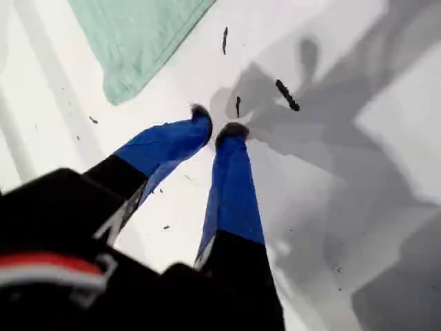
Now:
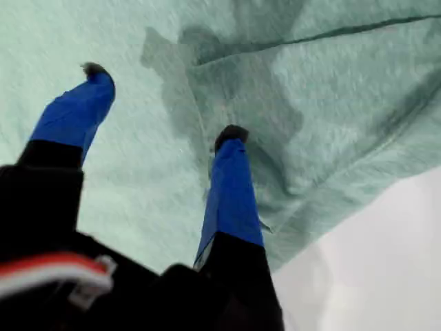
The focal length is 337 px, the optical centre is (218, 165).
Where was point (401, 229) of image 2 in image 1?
out of view
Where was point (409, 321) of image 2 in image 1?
out of view
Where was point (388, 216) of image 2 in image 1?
out of view
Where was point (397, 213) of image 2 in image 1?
out of view
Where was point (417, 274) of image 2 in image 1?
out of view
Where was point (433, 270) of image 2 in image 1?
out of view
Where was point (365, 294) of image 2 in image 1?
out of view
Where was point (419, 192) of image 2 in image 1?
out of view
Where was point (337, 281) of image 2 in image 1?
out of view
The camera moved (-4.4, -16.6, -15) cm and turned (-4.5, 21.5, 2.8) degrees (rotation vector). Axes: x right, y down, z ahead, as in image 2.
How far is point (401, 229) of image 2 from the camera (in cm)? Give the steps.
Same point in image 1: out of view, so can't triangulate
Depth by eye ≈ 21.7 cm
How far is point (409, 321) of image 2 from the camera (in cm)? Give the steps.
Same point in image 1: out of view, so can't triangulate
Depth by eye ≈ 24.2 cm
